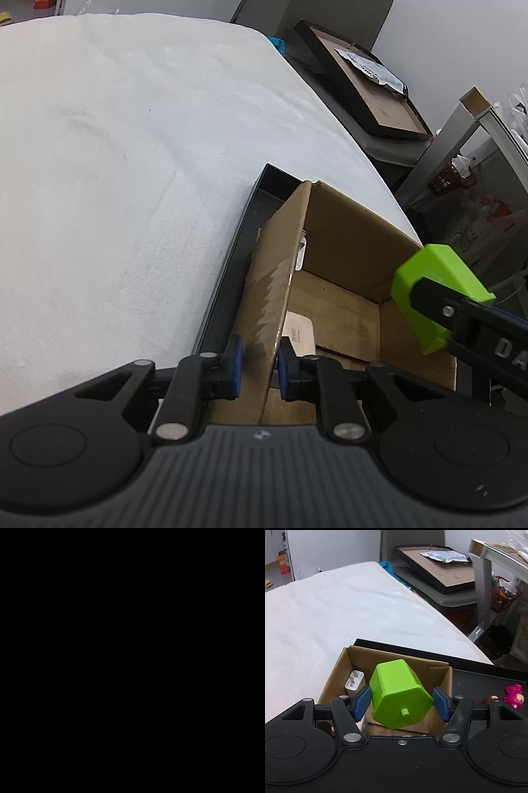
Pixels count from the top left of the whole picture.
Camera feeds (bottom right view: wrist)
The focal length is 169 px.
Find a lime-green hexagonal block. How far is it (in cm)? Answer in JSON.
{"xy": [400, 696], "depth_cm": 11.2}
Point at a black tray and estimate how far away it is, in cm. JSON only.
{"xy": [483, 678], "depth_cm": 31.3}
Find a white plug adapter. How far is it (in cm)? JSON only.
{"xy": [354, 683], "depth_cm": 23.2}
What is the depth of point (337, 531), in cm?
111.2
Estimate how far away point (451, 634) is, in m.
0.39
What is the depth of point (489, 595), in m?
0.46
